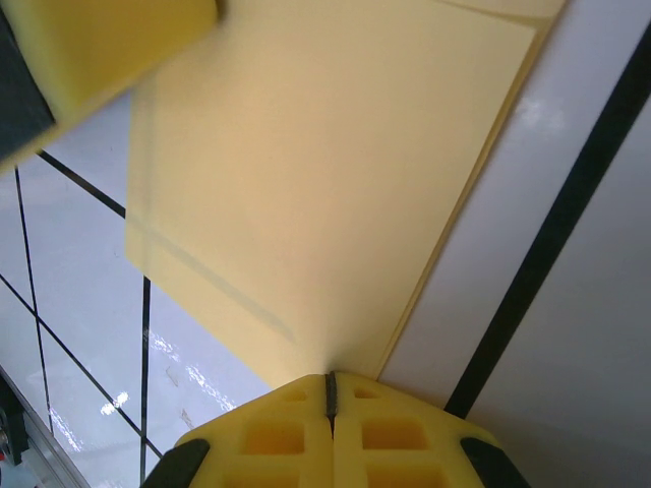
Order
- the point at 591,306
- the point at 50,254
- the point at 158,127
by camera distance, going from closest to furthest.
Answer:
1. the point at 591,306
2. the point at 158,127
3. the point at 50,254

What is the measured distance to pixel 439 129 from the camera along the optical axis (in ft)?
0.209

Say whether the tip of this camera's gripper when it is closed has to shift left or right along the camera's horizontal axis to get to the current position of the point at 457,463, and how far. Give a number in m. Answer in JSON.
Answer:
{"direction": "right", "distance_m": 0.017}

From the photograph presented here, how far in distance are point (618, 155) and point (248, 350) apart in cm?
9.2

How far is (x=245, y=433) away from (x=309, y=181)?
0.048 meters

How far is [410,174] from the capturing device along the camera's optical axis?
0.225 ft

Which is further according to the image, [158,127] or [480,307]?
[158,127]

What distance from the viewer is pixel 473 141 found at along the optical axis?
61mm

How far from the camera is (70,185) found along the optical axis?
0.482 ft

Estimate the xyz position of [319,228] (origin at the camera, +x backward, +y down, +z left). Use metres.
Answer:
(-0.083, -0.004, 0.001)

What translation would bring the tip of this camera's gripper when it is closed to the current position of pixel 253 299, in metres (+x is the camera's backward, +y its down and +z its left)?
(-0.009, -0.021, 0.020)

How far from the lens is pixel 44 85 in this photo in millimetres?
60

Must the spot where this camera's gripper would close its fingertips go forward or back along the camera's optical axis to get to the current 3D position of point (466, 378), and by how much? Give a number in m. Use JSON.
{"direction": "back", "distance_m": 0.020}

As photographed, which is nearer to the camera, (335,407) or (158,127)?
(335,407)

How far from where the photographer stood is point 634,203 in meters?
0.052

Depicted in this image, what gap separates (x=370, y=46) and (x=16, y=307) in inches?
10.19

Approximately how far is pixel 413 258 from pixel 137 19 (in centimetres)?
6.3

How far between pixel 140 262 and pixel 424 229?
3.92 inches

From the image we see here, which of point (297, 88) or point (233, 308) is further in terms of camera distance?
point (233, 308)

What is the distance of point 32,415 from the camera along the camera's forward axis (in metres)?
0.281

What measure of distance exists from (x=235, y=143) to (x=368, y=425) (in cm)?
6.5

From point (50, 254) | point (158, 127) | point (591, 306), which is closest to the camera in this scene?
point (591, 306)

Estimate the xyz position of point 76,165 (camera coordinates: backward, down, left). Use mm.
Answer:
(-140, -29, 87)

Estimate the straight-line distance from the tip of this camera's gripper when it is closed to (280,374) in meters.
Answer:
0.018

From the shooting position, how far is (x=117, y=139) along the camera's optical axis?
0.394 feet

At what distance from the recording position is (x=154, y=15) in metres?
0.069

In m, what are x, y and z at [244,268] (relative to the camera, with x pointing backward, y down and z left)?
(-0.101, 0.005, 0.020)
